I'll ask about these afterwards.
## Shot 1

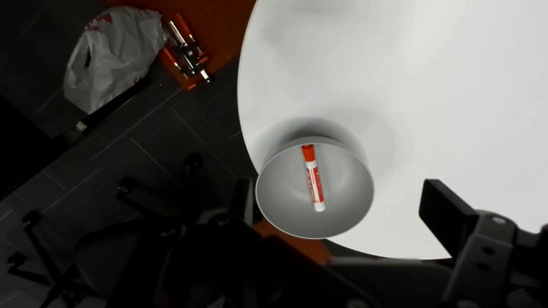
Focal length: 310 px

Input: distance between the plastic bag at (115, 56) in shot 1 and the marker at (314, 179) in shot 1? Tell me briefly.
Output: About 75.0 centimeters, straight-line.
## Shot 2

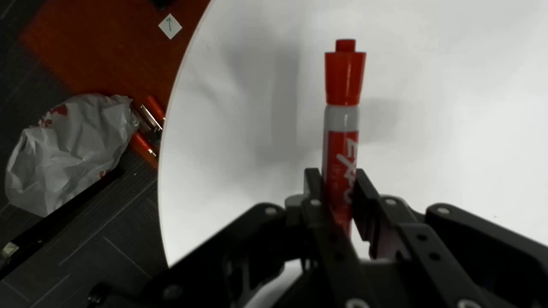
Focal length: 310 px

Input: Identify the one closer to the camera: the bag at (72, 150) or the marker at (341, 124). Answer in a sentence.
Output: The closer one is the marker.
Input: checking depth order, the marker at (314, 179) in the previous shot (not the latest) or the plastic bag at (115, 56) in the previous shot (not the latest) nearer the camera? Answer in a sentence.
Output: The marker sits closer.
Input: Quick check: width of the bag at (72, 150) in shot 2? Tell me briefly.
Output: About 23.8 centimeters across.
